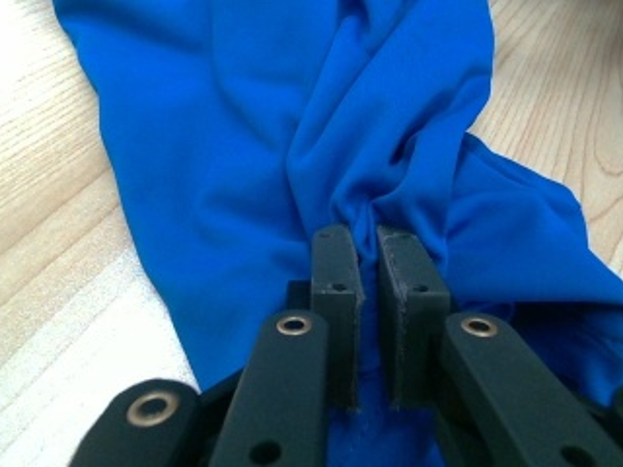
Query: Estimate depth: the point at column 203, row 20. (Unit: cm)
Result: Roughly 12.4 cm from the viewpoint.
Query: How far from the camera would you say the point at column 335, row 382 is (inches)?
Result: Approximately 3.0 in.
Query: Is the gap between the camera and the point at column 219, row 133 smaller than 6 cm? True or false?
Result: False
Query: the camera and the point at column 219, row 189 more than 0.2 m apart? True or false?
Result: False
